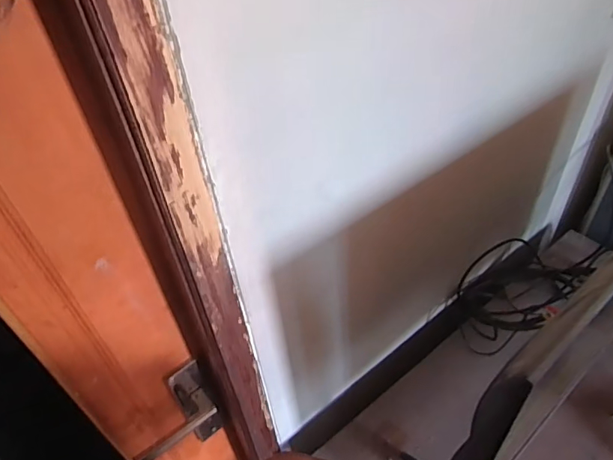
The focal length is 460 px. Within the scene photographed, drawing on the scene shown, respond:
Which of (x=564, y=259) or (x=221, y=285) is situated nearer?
(x=221, y=285)

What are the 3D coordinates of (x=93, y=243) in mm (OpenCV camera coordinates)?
(-208, 15, 466)

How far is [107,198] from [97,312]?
138mm

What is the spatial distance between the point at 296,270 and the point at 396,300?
41.0 cm

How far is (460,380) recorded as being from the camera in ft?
2.76

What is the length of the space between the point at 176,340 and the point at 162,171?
290 millimetres

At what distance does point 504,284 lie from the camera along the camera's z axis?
38.42 inches

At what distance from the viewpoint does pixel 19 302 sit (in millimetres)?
454

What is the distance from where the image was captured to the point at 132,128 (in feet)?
1.20

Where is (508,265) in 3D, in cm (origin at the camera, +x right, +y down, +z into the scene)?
(47.4, 8.5, 104.1)

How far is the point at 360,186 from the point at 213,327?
24.0 centimetres

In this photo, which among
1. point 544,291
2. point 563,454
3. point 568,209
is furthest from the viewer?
point 568,209

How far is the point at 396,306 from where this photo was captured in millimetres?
917

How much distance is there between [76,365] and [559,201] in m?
1.10

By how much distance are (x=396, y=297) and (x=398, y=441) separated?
0.28m

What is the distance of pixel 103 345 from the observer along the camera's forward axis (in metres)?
0.54

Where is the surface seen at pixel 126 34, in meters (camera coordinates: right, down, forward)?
(-0.120, -0.130, 0.327)

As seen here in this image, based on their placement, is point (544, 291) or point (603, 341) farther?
point (544, 291)

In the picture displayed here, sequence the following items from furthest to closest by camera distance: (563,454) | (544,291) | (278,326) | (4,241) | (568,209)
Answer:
(568,209), (544,291), (563,454), (278,326), (4,241)

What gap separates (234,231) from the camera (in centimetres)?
47.6

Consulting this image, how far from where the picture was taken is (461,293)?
3.180 ft

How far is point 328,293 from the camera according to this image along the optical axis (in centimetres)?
64.4

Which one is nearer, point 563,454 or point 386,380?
point 563,454
